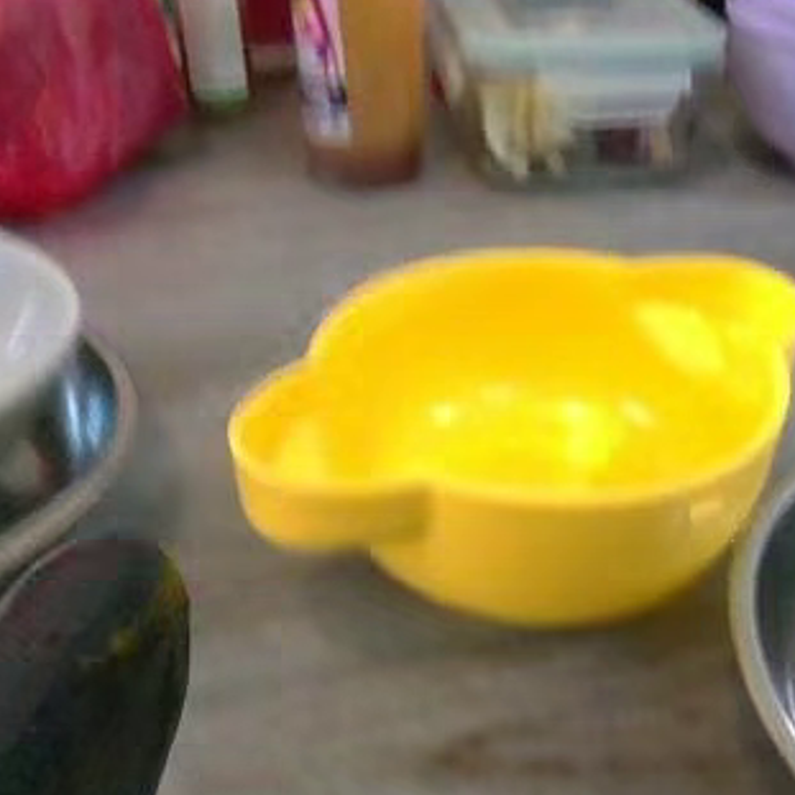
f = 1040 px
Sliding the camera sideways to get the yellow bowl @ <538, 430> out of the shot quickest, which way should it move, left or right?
left

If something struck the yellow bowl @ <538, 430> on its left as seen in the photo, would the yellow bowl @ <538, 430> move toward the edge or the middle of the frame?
the edge

